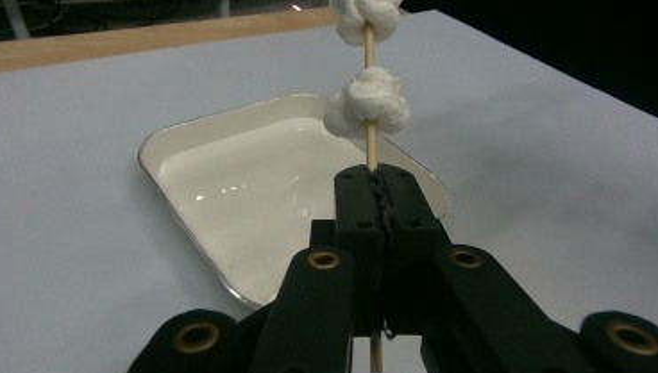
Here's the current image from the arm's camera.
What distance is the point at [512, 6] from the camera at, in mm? The estimated depth of the point at [512, 6] from the camera is 878 mm.
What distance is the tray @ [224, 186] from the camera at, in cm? From where the picture was taken, the tray @ [224, 186] is about 24.0 cm away.
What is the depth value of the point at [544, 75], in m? The z-distance from the camera to the point at [544, 75] is 0.457 m.
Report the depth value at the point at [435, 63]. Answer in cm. From the viewpoint of this photo, the point at [435, 63] is 43.1 cm away.
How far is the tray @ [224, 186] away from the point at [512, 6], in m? The segment joining the tray @ [224, 186] and the point at [512, 6] has a length of 0.902 m.
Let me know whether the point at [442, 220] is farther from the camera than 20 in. nope
